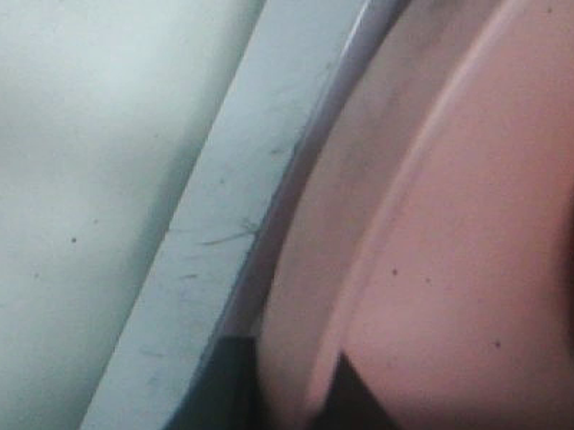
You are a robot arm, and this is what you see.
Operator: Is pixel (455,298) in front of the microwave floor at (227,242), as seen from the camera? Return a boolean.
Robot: true
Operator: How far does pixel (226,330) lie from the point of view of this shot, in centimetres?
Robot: Estimated at 13.9 cm.
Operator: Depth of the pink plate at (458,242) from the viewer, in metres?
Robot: The camera is 0.115 m from the pink plate at (458,242).
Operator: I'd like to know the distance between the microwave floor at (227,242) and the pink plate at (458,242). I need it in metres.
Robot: Somewhere around 0.047 m.
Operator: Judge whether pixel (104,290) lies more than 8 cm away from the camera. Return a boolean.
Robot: true
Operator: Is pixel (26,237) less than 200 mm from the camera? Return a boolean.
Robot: true
